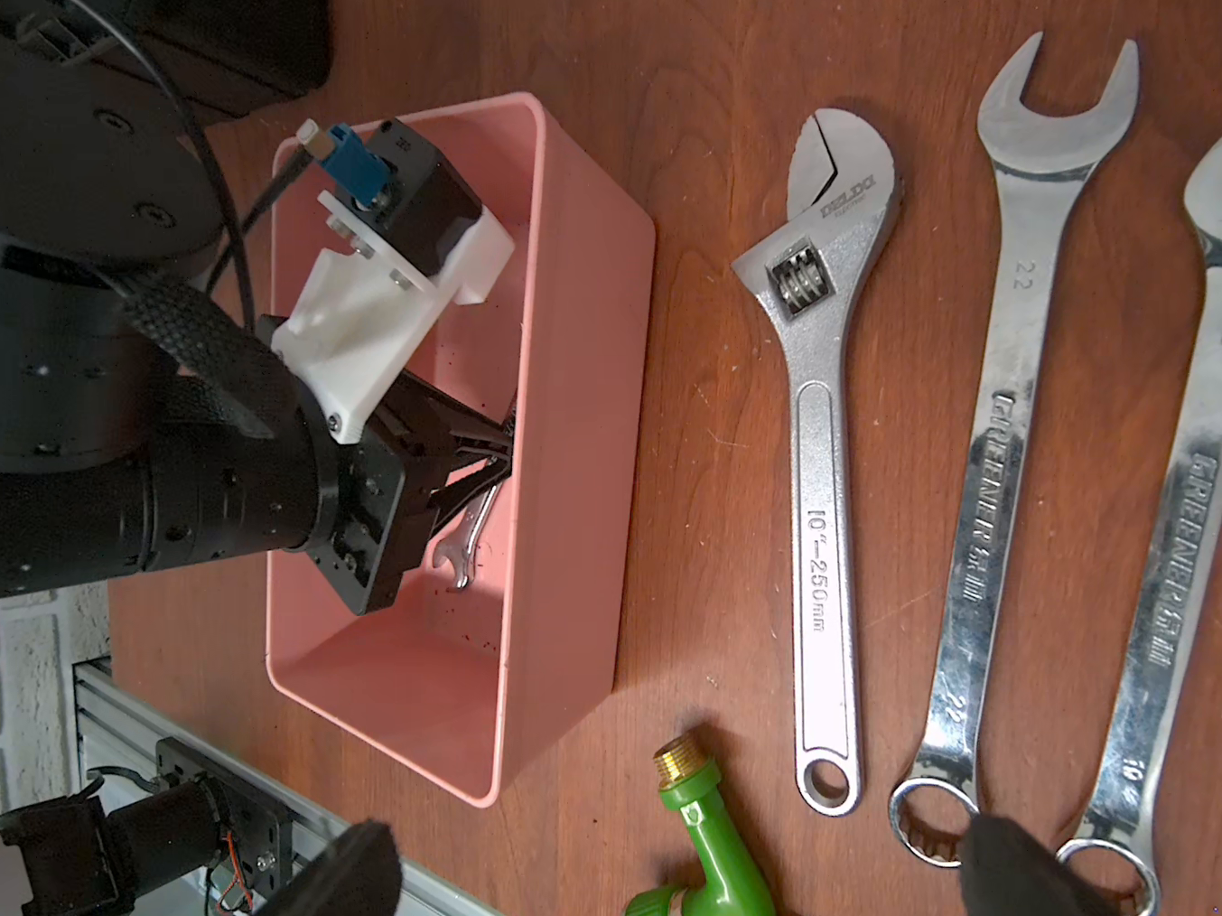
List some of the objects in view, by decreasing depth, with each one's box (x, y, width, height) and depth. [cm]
- pink plastic bin: [266, 93, 389, 714]; 30.3 cm
- silver open-end wrench: [732, 108, 166, 708]; 22.0 cm
- silver open-end wrench: [889, 33, 249, 834]; 18.7 cm

